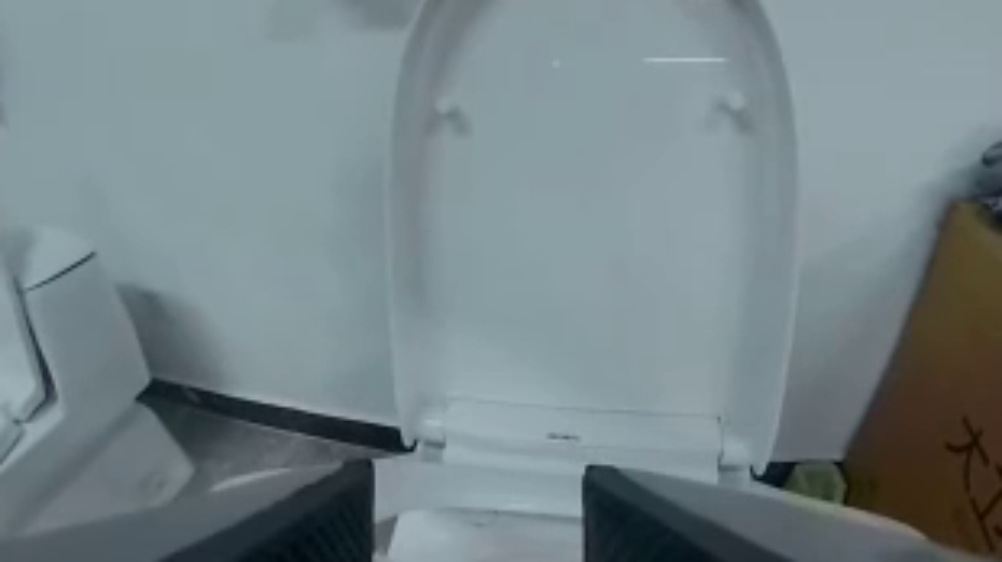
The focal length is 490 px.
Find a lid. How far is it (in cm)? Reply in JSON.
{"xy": [589, 188], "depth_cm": 45.6}
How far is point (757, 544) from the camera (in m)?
0.061
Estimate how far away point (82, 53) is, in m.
0.803
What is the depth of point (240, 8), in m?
0.690
